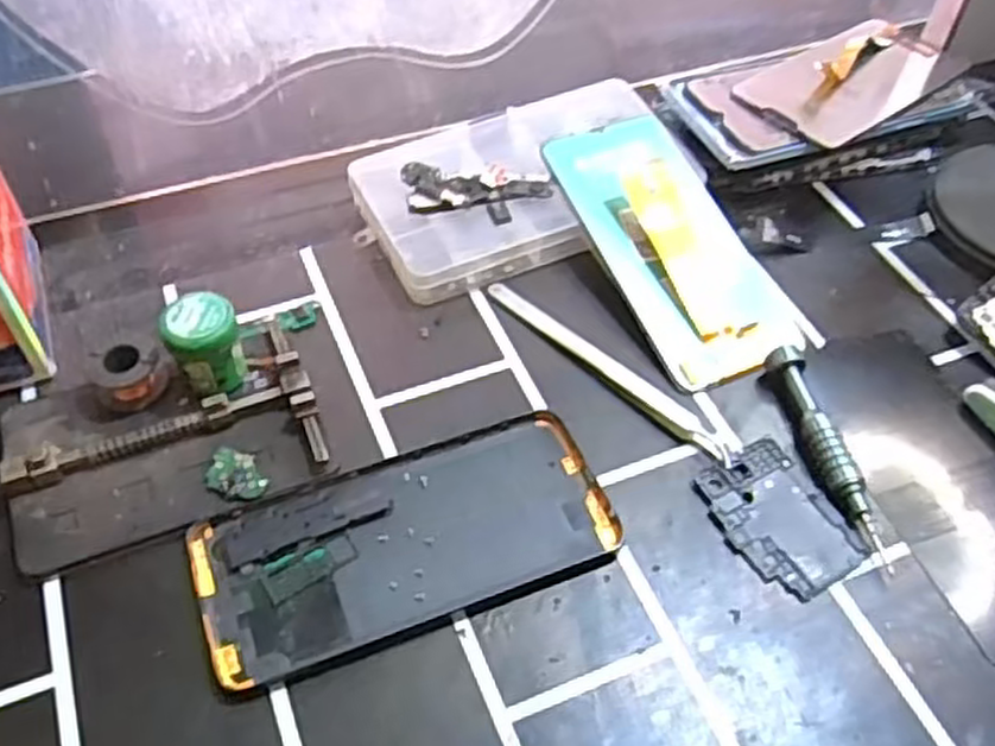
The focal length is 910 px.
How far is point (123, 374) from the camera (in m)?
0.39
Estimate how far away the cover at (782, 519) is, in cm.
37.6
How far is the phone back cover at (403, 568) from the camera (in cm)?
36.7
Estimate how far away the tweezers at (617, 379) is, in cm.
41.8
